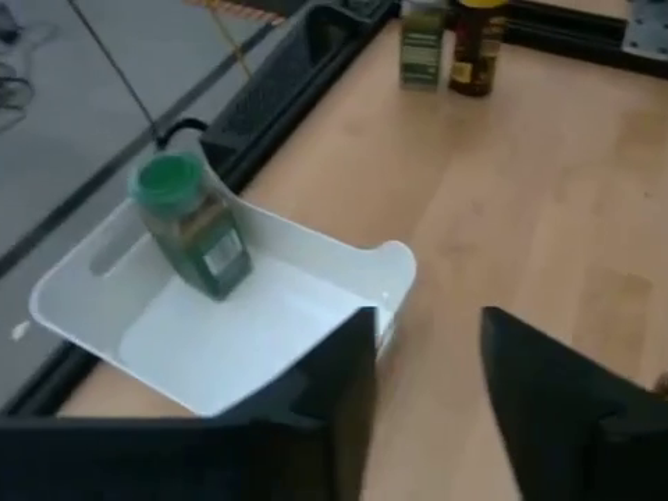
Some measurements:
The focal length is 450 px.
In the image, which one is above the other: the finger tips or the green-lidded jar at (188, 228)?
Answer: The green-lidded jar at (188, 228)
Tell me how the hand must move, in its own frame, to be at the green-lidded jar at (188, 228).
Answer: 13.3 centimetres to the left, then 2.4 centimetres down, then 16.9 centimetres forward
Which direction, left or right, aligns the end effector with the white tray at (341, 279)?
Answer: Left
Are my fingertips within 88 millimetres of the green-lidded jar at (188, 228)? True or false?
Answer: False
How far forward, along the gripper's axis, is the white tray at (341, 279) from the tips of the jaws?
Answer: 21.8 centimetres
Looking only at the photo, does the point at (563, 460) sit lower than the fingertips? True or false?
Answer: True
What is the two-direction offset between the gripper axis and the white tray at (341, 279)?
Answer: 4.5 centimetres to the left, then 7.8 centimetres down
